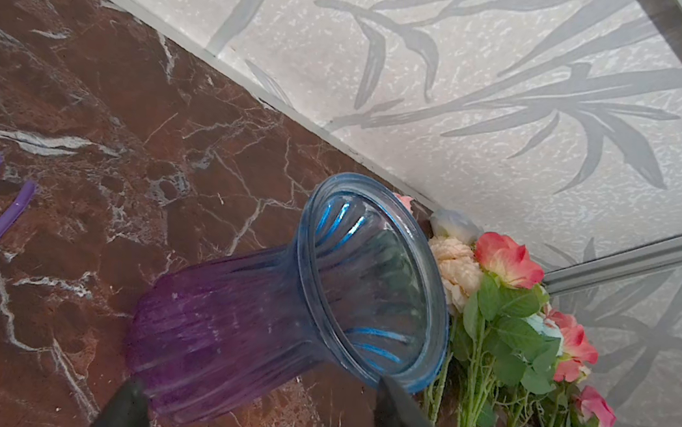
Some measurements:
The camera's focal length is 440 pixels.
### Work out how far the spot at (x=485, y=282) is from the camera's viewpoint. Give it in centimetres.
60.3 centimetres

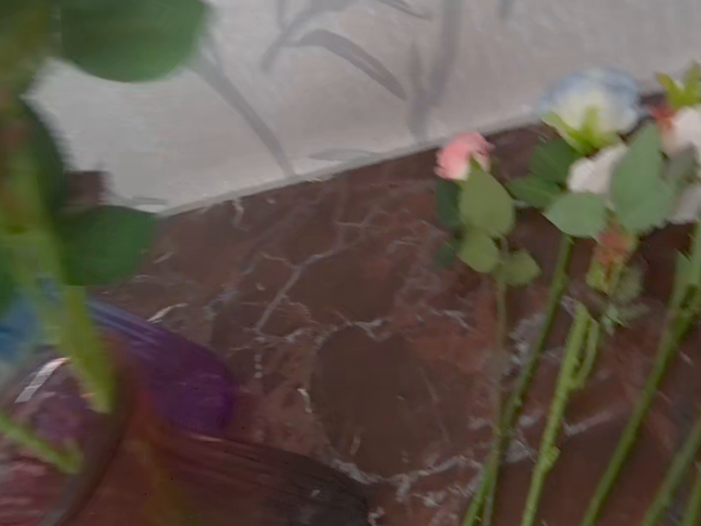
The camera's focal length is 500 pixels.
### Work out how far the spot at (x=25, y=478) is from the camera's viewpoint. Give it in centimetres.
24.8 centimetres

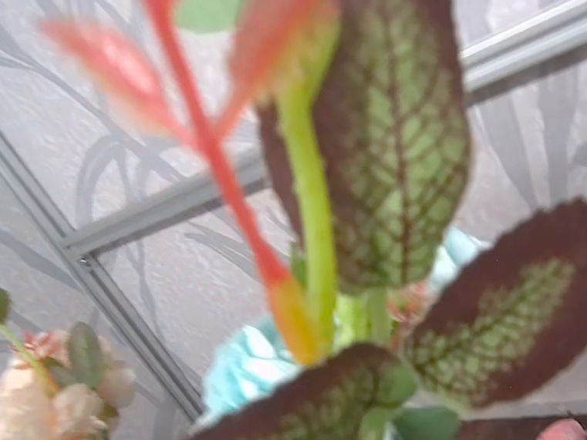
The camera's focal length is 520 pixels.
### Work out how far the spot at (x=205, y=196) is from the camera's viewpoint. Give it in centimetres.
69.8 centimetres

